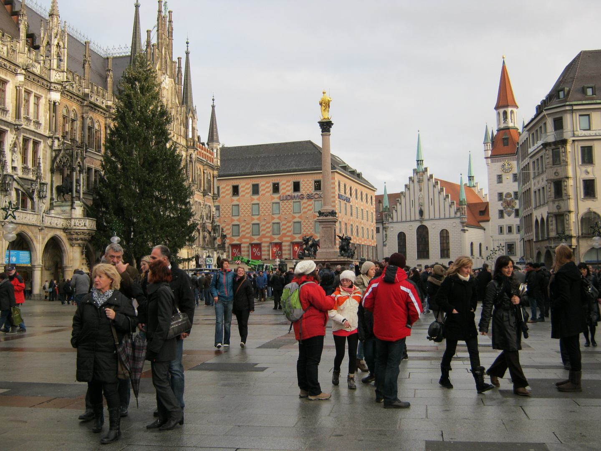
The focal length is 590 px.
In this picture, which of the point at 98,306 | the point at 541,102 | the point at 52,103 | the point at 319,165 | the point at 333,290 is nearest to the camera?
the point at 98,306

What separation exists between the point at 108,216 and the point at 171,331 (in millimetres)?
31354

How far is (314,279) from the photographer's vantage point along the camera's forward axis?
312 inches

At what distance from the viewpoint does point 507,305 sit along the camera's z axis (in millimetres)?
7906

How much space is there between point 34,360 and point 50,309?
16.7 metres

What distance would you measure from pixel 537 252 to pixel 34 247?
44.3 meters

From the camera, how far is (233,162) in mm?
77688

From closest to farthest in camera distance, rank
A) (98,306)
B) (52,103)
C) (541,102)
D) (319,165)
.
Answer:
1. (98,306)
2. (52,103)
3. (541,102)
4. (319,165)

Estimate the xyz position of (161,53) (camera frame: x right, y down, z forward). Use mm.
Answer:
(-11404, -14105, 48562)

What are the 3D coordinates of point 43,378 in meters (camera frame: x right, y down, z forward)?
(-3.92, 2.33, 9.05)

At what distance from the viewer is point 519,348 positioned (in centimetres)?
777

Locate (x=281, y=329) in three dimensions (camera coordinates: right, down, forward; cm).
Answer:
(-54, 292, 1664)

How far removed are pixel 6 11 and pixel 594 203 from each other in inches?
1845

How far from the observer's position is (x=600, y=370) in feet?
31.1

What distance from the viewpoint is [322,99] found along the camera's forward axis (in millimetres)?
39844

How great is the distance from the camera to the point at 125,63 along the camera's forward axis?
2083 inches

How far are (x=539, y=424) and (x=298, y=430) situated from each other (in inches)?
99.1

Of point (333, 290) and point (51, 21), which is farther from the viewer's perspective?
point (51, 21)

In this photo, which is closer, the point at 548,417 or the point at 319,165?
the point at 548,417

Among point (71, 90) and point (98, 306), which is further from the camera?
point (71, 90)

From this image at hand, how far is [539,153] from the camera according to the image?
183 feet

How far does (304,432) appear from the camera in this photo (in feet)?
19.8

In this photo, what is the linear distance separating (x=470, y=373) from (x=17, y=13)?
38.6 meters
